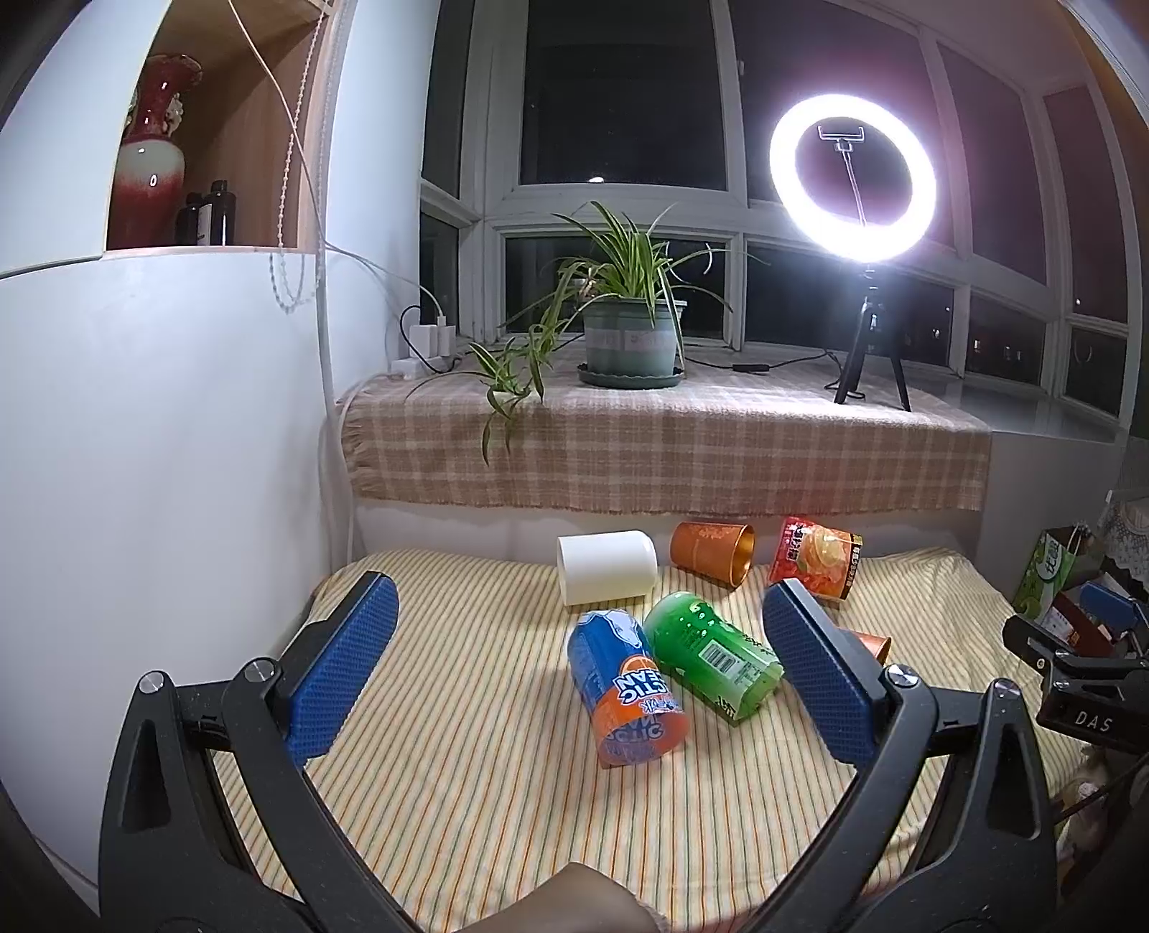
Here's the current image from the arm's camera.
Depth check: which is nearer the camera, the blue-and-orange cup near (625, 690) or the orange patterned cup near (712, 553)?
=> the blue-and-orange cup
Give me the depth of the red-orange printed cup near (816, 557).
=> 40.2cm
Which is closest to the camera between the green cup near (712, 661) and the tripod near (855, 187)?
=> the green cup
